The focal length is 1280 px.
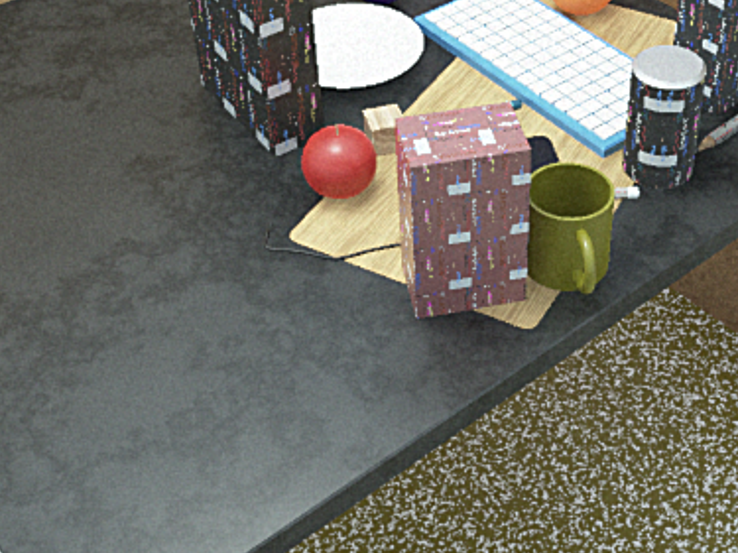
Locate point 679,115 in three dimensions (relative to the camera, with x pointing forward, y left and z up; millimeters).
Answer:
(1119, -275, 143)

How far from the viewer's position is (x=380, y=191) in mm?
1203

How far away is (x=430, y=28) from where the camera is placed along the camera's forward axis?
1375 mm

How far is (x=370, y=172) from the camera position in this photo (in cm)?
117.1

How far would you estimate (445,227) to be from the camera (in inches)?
39.95

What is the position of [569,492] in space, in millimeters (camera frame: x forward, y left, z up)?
(1845, -288, -309)

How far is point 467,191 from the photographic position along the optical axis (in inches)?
39.10

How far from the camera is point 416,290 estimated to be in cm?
105.7

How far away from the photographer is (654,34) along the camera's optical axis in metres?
1.369

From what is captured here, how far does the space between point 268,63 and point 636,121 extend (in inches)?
13.36

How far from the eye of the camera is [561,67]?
1.304m

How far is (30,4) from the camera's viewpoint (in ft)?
4.844

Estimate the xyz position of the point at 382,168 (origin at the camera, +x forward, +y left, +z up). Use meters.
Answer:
(1.228, -0.014, 0.104)

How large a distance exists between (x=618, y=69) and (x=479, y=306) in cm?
36.1
